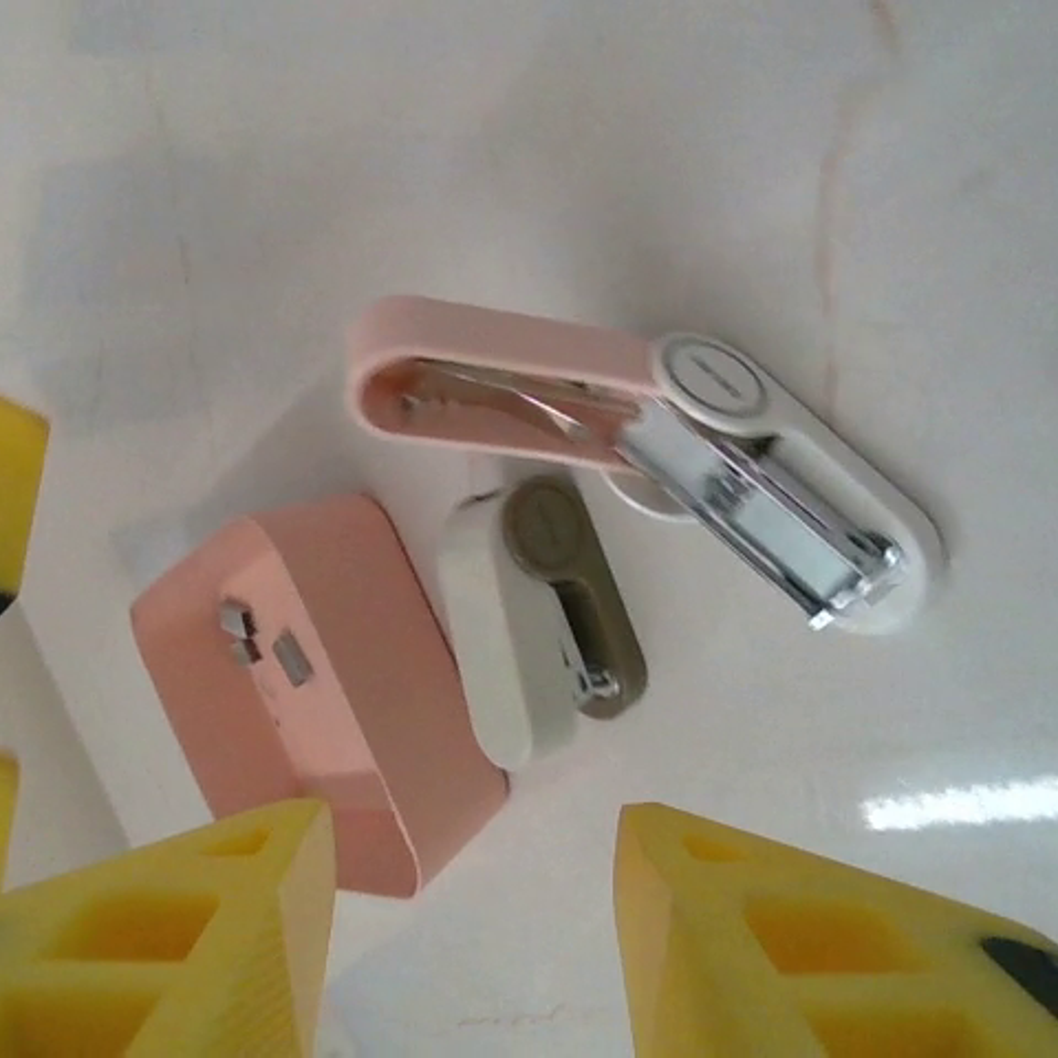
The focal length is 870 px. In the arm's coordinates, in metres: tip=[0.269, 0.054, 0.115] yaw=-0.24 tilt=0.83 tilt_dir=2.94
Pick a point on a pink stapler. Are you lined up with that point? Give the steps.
Pink stapler: at (695, 435)
Going straight down, the gripper lands at: (875, 549)
Offset right in the image ≈ -0.031 m
Offset up in the image ≈ 0.015 m
Image right, in the arm's axes = (cos(yaw), sin(yaw)) = (cos(-0.24), sin(-0.24)) = (0.971, -0.238)
Image up, in the arm's axes = (-sin(yaw), cos(yaw)) = (0.238, 0.971)
Move = offset right × image right + offset up × image up = -0.031 × (0.971, -0.238) + 0.015 × (0.238, 0.971) = (-0.027, 0.022) m
New position = tip + move = (0.269, 0.054) + (-0.027, 0.022) = (0.242, 0.076) m
Distance to move = √((-0.027)² + 0.022²) = 0.035 m
Lined up (within 0.02 m)? 0.035 ≥ 0.02, so no
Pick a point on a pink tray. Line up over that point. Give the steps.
Pink tray: at (371, 737)
Going straight down, the gripper lands at: (875, 549)
Offset right in the image ≈ -0.110 m
Offset up in the image ≈ -0.096 m
Image right, in the arm's axes = (cos(yaw), sin(yaw)) = (cos(-0.24), sin(-0.24)) = (0.971, -0.238)
Image up, in the arm's axes = (-sin(yaw), cos(yaw)) = (0.238, 0.971)
Move = offset right × image right + offset up × image up = -0.110 × (0.971, -0.238) + (-0.096) × (0.238, 0.971) = (-0.130, -0.067) m
New position = tip + move = (0.269, 0.054) + (-0.130, -0.067) = (0.139, -0.013) m
Distance to move = √((-0.130)² + (-0.067)²) = 0.146 m
Lined up before moving (within 0.02 m)? 0.146 ≥ 0.02, so no
